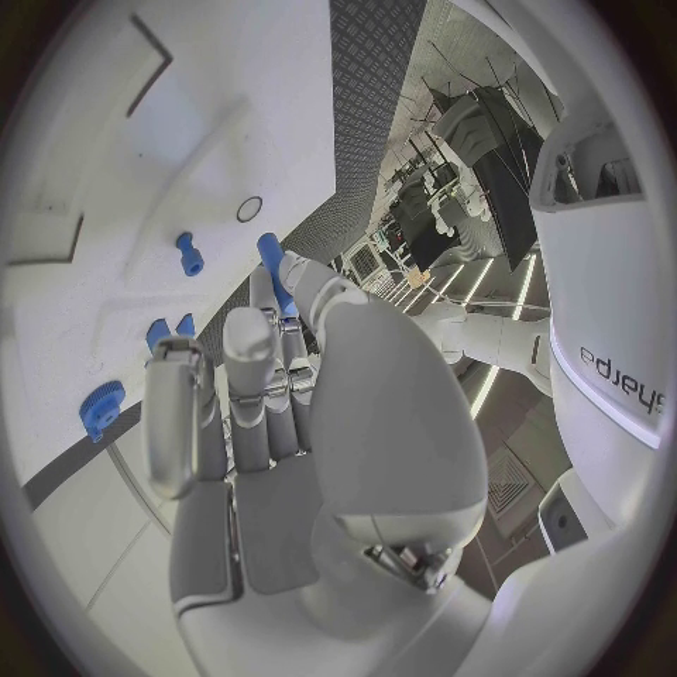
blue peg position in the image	(188, 251)
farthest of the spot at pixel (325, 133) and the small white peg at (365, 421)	not found
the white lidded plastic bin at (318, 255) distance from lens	not visible
